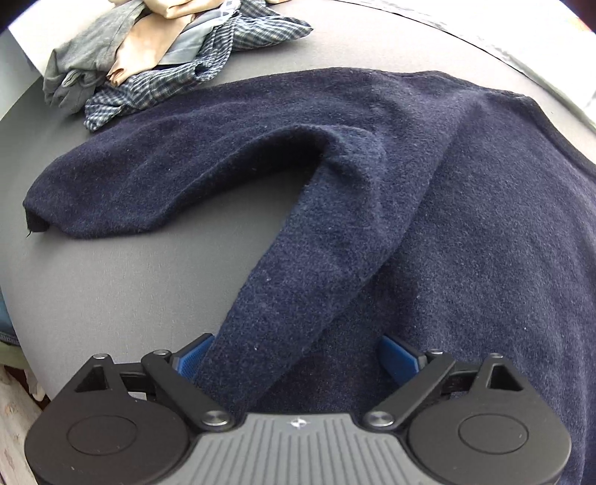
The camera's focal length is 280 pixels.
Between pixel (135,72) and the navy sweater located at (428,209), the one that comes first in depth is the navy sweater located at (428,209).
Seen from the camera, pixel (297,65) lies at a depth of 0.26 m.
As the crow flies, pixel (358,173) to the navy sweater located at (428,209) is 0.07 m.
In this photo, of pixel (358,173) and pixel (245,249), the more distant one is pixel (245,249).
In camera coordinates, pixel (327,393) has a depth of 0.13 m.
